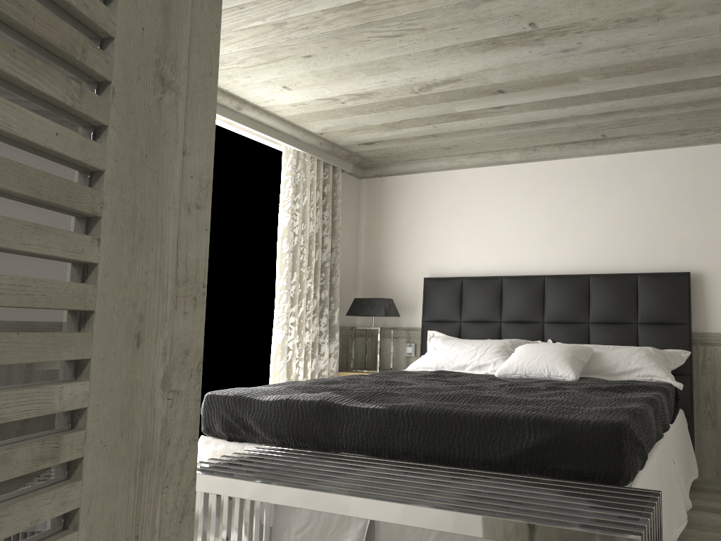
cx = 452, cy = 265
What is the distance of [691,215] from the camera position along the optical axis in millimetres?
5106

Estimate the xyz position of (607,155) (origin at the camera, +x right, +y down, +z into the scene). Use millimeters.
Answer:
(1374, -977, 5440)

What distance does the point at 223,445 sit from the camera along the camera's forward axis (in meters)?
3.17

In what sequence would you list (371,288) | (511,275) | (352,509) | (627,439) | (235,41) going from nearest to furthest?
1. (352,509)
2. (627,439)
3. (235,41)
4. (511,275)
5. (371,288)

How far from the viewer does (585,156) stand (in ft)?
18.1

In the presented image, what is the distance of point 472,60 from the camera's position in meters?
3.80

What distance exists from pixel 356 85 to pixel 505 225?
6.91ft

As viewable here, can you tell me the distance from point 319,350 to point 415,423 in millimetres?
3044

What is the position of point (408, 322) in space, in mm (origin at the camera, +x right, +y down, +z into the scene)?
(-443, 564, 6087)

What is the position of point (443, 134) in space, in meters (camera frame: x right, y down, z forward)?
(-0.07, -1.12, 5.25)

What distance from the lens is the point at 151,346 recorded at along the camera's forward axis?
39.0 inches

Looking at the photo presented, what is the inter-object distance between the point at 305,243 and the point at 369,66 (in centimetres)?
200

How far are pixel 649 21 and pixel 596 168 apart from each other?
224 centimetres

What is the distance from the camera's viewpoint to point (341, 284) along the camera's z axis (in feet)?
20.1

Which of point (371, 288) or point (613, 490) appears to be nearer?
point (613, 490)

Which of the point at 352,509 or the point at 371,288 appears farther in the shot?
the point at 371,288

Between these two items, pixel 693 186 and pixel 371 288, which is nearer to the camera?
pixel 693 186

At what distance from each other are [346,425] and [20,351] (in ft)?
7.46

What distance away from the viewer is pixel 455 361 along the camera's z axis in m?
5.09

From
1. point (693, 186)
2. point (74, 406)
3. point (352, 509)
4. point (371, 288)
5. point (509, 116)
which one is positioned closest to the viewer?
point (74, 406)

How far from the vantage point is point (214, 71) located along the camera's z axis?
1.18m

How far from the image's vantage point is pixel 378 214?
20.8 ft

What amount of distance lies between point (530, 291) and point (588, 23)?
2.64 m
